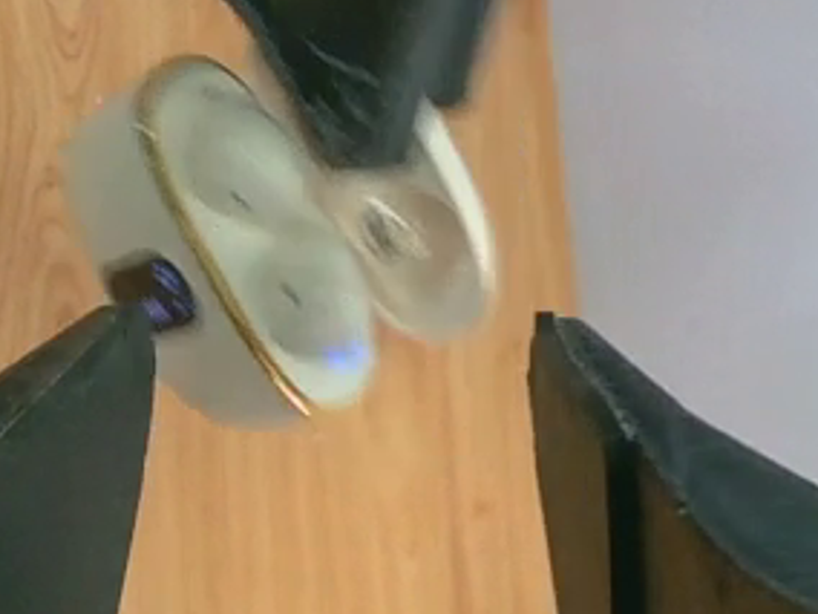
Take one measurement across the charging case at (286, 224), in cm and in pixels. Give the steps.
Real size ≈ 5.0 cm
Endpoints: (183, 58), (375, 366)
Size in pixels = √((375 − 183)² + (366 − 58)²) = 363 px
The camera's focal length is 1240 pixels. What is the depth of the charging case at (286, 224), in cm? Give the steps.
Distance from the camera = focal length × real size ÷ size in pixels = 1240 × 5.0 ÷ 363 = 17.1 cm
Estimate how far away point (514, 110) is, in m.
0.71
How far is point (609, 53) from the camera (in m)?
0.71
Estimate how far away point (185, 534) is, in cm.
51.7
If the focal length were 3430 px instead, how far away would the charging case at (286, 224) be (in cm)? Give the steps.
Distance from the camera = focal length × real size ÷ size in pixels = 3430 × 5.0 ÷ 363 = 47.2 cm
